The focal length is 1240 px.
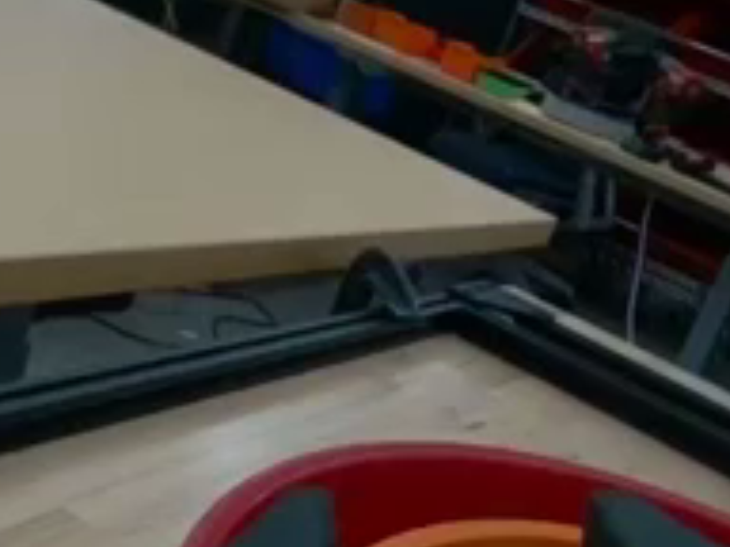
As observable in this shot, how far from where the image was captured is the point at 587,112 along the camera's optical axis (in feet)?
10.251

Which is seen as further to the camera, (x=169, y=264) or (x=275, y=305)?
(x=275, y=305)

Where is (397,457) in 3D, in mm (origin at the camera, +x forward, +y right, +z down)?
(319, 8, 48)

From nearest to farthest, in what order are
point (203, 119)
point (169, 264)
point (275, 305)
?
point (169, 264), point (275, 305), point (203, 119)

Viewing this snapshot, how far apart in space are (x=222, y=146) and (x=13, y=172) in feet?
0.831

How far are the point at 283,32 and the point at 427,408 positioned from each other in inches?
115.93

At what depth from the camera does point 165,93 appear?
1029 millimetres

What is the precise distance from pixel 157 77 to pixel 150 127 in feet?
0.637

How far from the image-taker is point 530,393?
0.743 meters

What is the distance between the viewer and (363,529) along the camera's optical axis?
0.303m

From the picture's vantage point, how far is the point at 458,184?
1087 mm

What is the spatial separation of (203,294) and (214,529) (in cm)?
48.5

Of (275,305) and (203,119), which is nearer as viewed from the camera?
(275,305)

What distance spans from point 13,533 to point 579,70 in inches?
116.04

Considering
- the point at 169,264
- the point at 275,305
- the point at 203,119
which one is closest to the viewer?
the point at 169,264

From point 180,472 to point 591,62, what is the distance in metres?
2.858

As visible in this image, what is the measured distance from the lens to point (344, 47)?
314.3 centimetres

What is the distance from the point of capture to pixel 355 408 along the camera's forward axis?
0.625 m

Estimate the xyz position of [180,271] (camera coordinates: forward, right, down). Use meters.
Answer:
(0.671, -0.100, 0.000)

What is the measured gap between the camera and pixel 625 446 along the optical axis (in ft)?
2.333

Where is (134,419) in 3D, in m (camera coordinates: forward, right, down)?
(0.528, -0.099, 0.063)

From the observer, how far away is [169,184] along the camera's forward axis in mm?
765
